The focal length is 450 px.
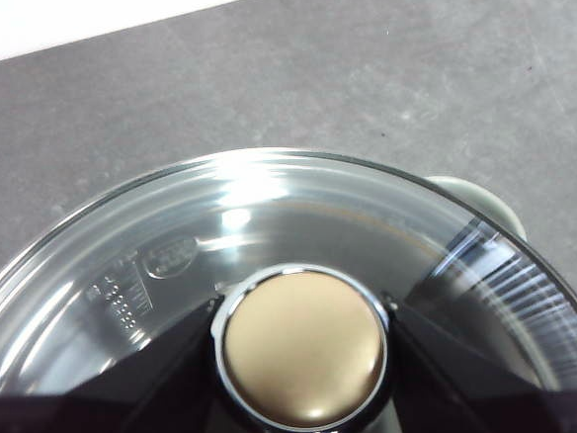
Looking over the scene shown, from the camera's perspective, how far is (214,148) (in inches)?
16.58

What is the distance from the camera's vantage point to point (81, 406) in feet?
0.214

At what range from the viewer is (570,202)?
39.6 centimetres

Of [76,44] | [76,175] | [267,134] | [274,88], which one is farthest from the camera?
[76,44]

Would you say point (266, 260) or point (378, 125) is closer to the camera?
point (266, 260)

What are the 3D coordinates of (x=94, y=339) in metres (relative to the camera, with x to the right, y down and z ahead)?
(-0.076, 0.048, 0.179)

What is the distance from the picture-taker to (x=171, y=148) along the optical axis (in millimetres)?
418

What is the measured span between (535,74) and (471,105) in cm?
10.6

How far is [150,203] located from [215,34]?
0.403 m

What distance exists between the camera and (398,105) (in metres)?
0.471

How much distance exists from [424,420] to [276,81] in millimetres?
433

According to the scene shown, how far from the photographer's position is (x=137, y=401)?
8.1cm

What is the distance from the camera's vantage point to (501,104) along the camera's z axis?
0.476m

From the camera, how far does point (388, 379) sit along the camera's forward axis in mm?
102

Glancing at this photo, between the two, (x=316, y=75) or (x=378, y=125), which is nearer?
(x=378, y=125)

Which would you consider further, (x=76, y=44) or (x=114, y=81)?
(x=76, y=44)

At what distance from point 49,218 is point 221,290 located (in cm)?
24.6

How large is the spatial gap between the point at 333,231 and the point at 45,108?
0.384m

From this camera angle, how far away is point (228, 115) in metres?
0.450

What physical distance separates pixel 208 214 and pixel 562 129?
41.7cm

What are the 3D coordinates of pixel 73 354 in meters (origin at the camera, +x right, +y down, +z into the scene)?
(-0.082, 0.053, 0.175)

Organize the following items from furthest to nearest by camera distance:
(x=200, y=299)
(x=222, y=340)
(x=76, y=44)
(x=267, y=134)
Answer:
(x=76, y=44), (x=267, y=134), (x=200, y=299), (x=222, y=340)

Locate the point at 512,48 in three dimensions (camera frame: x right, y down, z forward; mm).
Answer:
(272, -204, 541)
